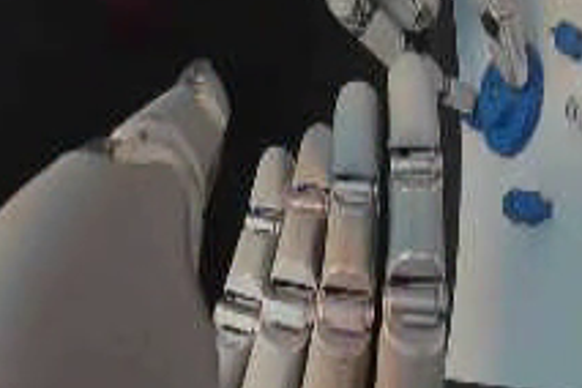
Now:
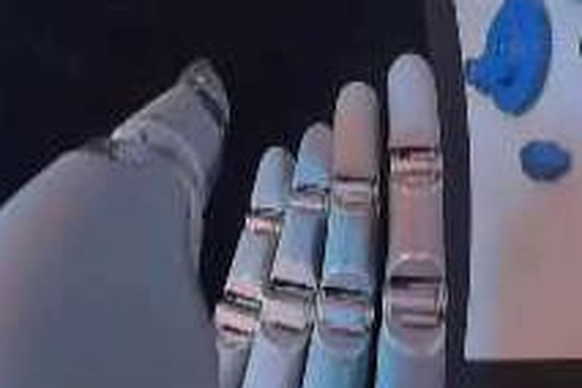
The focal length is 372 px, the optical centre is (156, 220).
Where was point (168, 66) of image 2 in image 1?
[168, 67]
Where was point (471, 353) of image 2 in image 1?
[455, 376]
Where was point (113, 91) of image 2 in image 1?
[116, 87]
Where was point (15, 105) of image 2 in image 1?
[18, 95]
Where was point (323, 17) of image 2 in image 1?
[327, 26]
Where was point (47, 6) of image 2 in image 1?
out of view
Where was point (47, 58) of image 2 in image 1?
[52, 50]
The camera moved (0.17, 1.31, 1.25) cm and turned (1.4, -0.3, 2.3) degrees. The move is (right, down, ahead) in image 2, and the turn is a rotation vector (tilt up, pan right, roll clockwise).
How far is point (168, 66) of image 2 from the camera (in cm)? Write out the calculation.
In image 1: (168, 67)
Lens distortion: too large to triangulate
Depth: about 73.2 cm
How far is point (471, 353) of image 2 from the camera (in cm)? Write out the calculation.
In image 1: (455, 376)
Lens distortion: too large to triangulate
Depth: about 17.9 cm
